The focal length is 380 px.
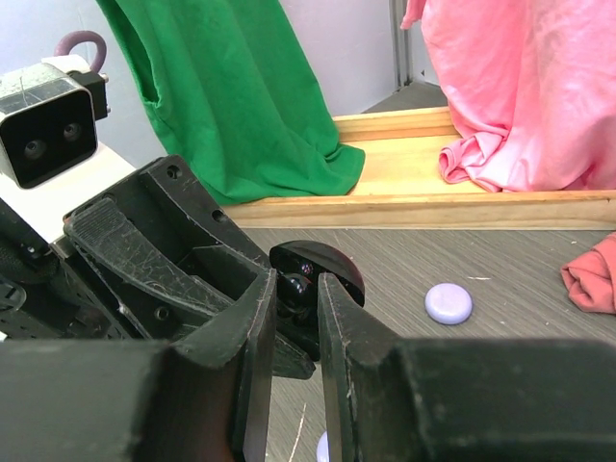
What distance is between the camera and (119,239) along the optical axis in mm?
165

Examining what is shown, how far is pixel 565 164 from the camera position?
1.371 feet

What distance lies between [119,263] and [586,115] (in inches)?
17.04

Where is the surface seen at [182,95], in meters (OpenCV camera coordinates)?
(-0.146, -0.169, 0.456)

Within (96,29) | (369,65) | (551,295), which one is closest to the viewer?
(551,295)

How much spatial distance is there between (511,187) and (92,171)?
0.48 metres

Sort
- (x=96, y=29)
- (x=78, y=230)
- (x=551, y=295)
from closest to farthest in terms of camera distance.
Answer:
(x=78, y=230), (x=551, y=295), (x=96, y=29)

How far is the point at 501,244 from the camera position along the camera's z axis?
1.532 ft

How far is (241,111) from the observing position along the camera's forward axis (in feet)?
1.77

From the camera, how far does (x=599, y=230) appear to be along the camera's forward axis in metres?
0.45

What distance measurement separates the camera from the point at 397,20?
0.77 metres

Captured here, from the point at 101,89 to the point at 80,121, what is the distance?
0.02 meters

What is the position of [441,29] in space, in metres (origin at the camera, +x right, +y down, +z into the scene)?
(0.187, -0.279, 0.507)

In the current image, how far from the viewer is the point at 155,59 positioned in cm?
41.5

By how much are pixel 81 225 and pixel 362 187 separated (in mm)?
487

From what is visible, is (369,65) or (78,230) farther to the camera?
(369,65)

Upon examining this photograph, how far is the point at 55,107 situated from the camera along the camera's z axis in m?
0.15

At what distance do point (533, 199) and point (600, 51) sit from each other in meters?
0.16

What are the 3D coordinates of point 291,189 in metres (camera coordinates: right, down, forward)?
(-0.018, -0.073, 0.600)

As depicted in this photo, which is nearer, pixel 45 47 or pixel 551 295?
pixel 551 295

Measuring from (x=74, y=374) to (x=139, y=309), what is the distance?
16.0 centimetres

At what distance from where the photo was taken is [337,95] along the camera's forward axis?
0.80 metres

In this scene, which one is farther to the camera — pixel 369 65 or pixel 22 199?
pixel 369 65
